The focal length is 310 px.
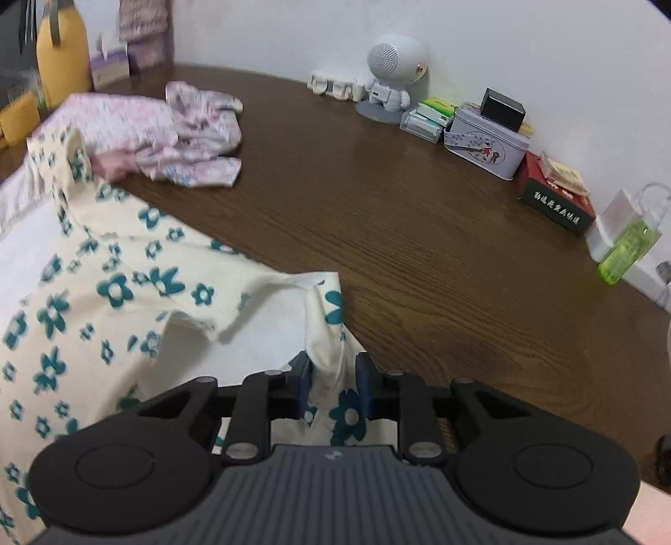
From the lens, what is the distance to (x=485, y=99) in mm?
310

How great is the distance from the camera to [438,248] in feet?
0.793

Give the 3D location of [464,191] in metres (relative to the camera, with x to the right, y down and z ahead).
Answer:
(0.139, -0.102, 0.308)

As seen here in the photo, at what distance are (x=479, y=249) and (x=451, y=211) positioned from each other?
0.165ft

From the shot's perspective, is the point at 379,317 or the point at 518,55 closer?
the point at 379,317

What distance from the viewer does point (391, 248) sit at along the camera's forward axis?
0.234m

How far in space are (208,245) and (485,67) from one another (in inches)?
16.25

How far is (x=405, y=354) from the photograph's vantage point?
0.586ft

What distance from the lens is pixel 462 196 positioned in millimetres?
300

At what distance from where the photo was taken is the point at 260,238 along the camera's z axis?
0.728 ft

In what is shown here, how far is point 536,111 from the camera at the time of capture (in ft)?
1.030

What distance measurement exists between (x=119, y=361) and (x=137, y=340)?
0.015 meters

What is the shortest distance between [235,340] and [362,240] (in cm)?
12.6

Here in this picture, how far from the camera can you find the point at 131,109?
290mm

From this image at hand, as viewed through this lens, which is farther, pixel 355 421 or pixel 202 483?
pixel 355 421

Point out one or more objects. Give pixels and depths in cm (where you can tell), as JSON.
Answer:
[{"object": "pale tin box", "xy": [482, 147], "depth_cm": 33.4}, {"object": "white robot-shaped speaker", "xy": [392, 80], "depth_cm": 35.0}, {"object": "green bottle", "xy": [625, 252]}, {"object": "crumpled pink floral garment", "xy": [167, 126], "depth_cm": 25.8}, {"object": "dark brown wooden table", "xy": [420, 235], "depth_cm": 24.9}, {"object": "red carton", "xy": [554, 201], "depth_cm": 29.7}]

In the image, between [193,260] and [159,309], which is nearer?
[159,309]

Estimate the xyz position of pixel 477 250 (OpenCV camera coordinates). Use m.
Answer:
(0.122, -0.032, 0.250)
